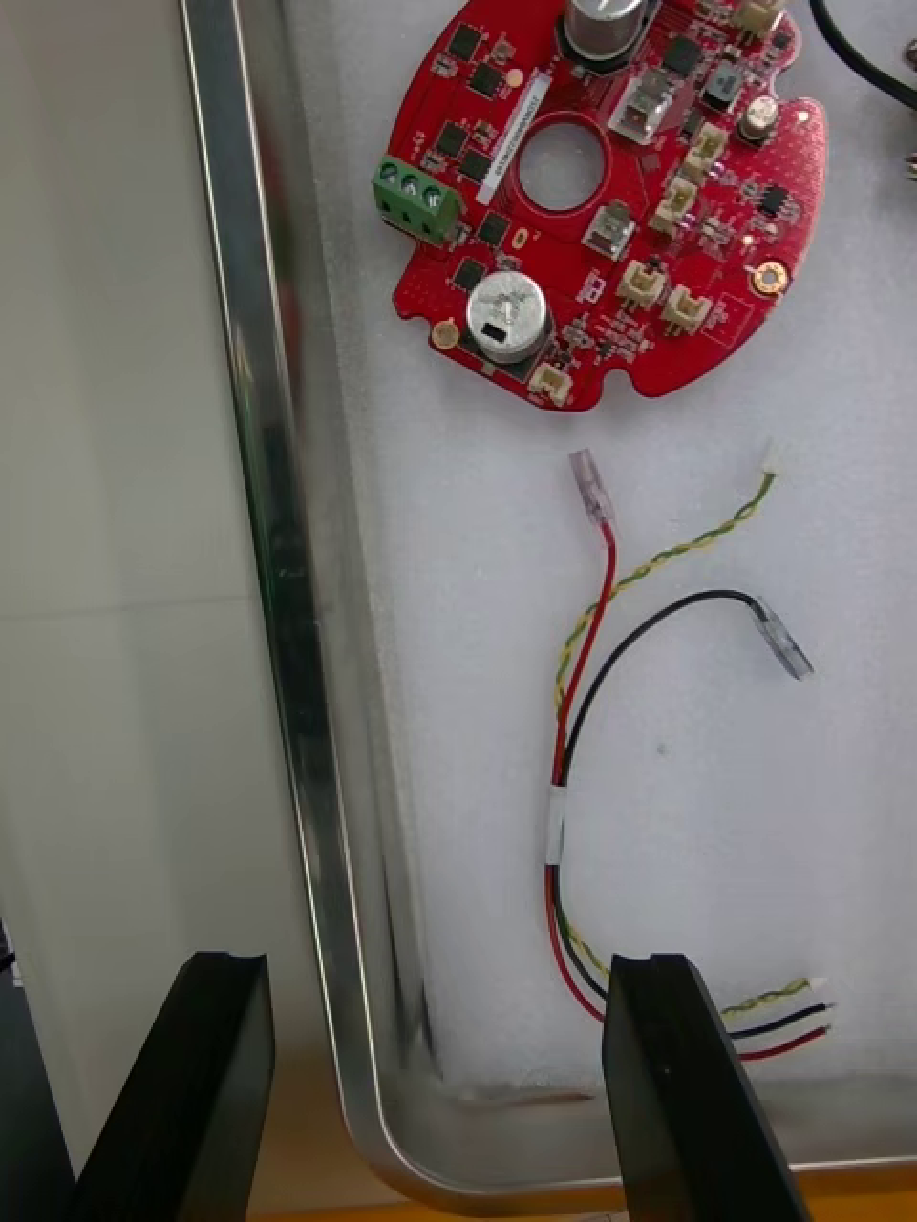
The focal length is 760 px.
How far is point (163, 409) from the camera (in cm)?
18.2
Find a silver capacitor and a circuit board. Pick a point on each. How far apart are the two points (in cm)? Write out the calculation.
Silver capacitor: pixel (597, 31), depth: about 14.3 cm
Circuit board: pixel (705, 201), depth: about 15.4 cm
Gap in the image plane: about 3.6 cm
Depth gap = 15.4 - 14.3 = 1.1 cm
Distance = sqrt(gap in the image plane^2 + depth gap^2) = sqrt(3.6^2 + 1.1^2) = 3.8 cm
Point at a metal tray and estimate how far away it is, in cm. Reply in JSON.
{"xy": [243, 79], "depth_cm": 13.8}
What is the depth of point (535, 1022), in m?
0.21
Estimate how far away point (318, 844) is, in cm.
17.4
